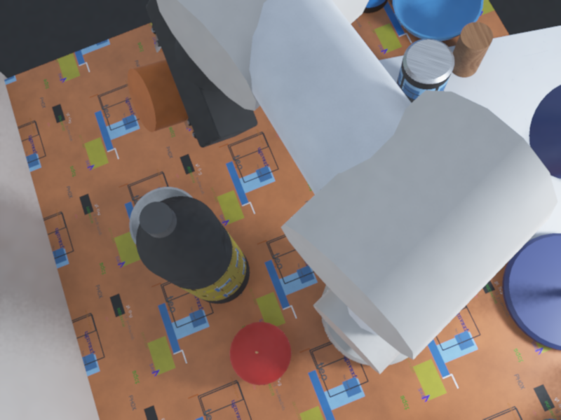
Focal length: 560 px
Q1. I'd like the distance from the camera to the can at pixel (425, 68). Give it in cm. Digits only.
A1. 72

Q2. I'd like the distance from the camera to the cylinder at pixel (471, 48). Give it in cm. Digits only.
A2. 77

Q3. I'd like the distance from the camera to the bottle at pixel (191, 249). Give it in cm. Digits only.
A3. 54

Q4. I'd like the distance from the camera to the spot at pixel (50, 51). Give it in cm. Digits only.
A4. 188

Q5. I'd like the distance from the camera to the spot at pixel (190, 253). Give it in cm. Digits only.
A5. 54

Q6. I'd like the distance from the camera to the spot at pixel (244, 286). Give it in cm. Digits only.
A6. 78

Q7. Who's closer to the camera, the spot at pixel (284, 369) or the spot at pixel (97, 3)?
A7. spot at pixel (284, 369)

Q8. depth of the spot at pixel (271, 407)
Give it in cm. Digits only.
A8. 74

